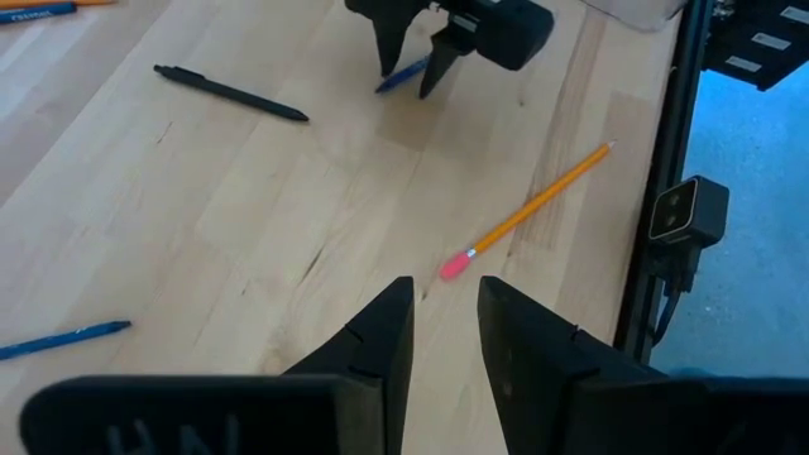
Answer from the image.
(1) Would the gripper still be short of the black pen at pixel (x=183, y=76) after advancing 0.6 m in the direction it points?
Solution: no
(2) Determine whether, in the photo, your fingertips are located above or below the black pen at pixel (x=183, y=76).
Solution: The fingertips appear below the black pen at pixel (x=183, y=76) in the photo.
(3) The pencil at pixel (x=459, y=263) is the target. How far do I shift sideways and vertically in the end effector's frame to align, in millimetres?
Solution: The in-plane displacement from the gripper axis to the pencil at pixel (x=459, y=263) amounts to 28 mm to the right and 75 mm down.
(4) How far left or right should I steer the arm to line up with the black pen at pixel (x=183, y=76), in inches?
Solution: Around 8.2 in to the left.
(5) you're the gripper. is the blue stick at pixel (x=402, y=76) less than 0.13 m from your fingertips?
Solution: no
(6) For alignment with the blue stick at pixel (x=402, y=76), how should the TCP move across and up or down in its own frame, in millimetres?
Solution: It's 17 mm to the left and 61 mm up in the gripper's frame.
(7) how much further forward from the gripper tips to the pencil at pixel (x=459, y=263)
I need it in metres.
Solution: Estimated 0.191 m.
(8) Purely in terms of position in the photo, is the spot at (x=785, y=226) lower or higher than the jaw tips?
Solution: In the photo, the spot at (x=785, y=226) appears higher than the jaw tips.
